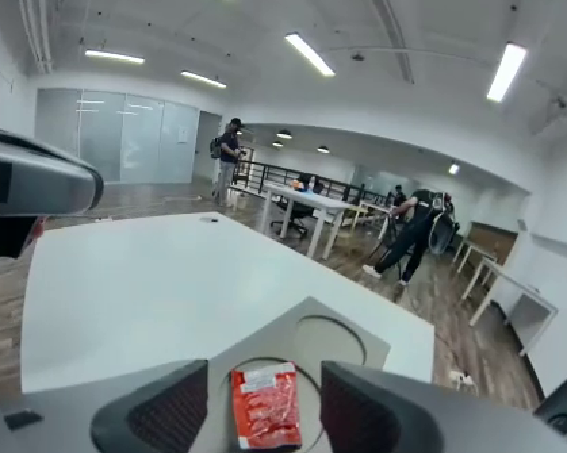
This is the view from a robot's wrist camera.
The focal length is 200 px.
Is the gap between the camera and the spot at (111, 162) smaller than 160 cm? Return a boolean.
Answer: False
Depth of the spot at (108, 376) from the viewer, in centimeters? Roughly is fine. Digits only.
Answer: 13
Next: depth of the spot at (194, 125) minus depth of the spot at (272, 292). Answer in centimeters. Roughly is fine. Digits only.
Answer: 489
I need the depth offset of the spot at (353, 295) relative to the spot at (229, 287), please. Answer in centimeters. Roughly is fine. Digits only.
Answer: 8
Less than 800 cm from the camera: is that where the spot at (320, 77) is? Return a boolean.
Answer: True
